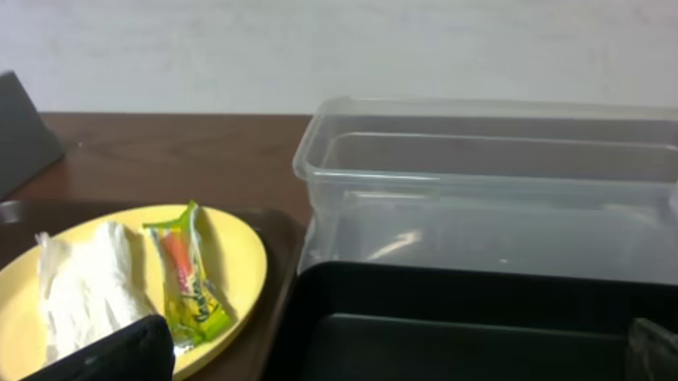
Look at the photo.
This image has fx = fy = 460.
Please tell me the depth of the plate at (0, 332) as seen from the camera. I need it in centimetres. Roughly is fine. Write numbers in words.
Twenty-nine centimetres.
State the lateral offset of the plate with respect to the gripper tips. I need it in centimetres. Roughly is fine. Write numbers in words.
Left by twenty-five centimetres.
